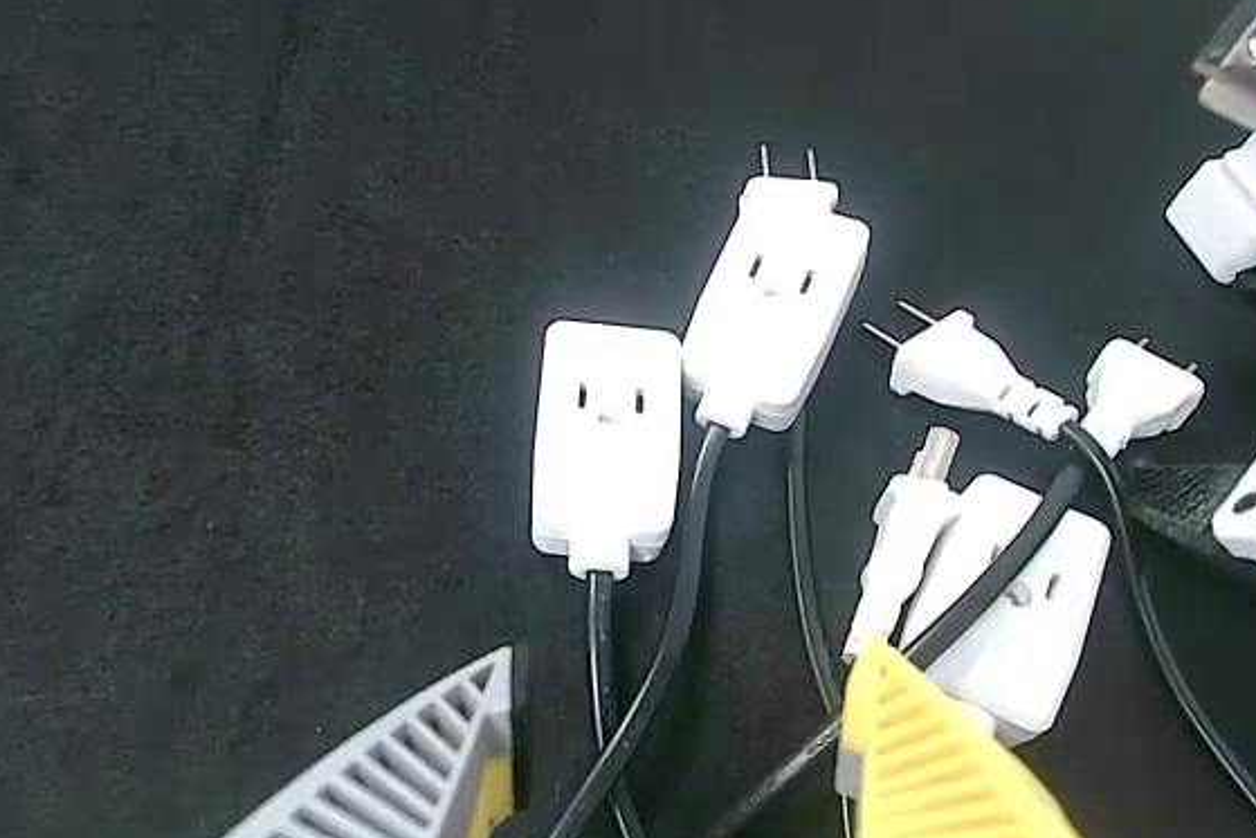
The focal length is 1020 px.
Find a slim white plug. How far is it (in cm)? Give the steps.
Position in the image: (913, 508)
Edges: (842, 651), (954, 433)
Span in pixels = sqrt((954 - 842)**2 + (651 - 433)**2) = 245 px
Actual span ~ 5.2 cm
Distance from the camera = focal length * actual span / span in pixels = 1020 * 5.2 / 245 = 21.6 cm
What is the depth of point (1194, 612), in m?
0.23
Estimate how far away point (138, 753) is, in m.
0.19
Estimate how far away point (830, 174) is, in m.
0.28
